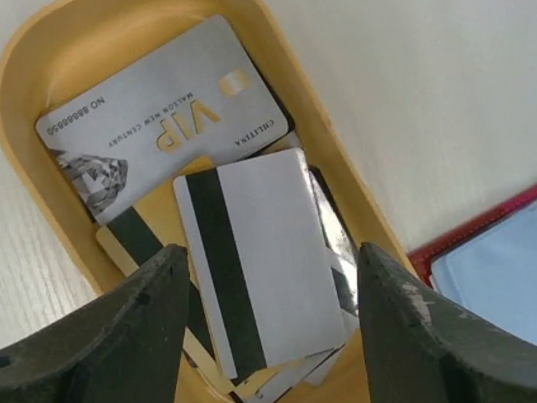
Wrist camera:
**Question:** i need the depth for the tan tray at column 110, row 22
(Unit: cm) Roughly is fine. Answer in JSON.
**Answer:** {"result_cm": 22}

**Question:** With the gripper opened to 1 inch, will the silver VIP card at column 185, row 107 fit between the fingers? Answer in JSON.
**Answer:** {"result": false}

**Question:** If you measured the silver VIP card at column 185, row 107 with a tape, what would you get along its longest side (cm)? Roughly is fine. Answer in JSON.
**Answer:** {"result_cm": 9}

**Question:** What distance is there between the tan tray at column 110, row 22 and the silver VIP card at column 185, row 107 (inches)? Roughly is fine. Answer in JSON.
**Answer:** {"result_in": 2}

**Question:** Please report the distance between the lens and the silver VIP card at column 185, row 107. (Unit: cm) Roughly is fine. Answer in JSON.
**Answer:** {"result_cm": 23}

